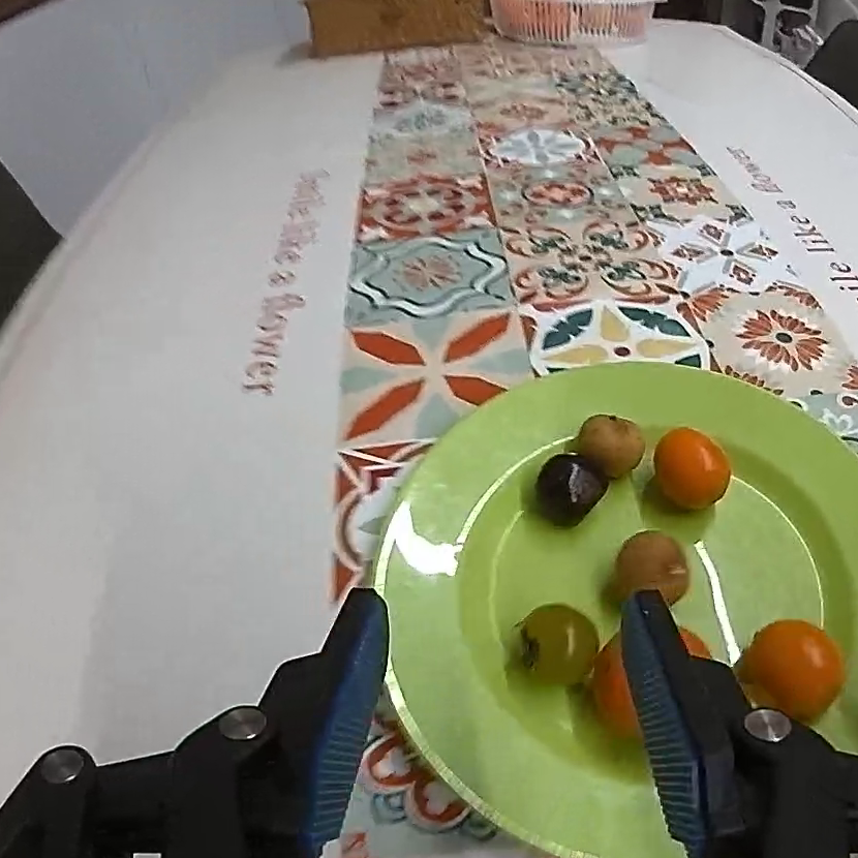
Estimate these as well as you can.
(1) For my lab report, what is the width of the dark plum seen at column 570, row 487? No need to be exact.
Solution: I'd put it at 1 inch.
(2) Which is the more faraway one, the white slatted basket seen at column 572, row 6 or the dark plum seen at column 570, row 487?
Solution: The more distant is the white slatted basket.
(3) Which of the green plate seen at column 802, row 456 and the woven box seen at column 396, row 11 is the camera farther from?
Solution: Probably the woven box.
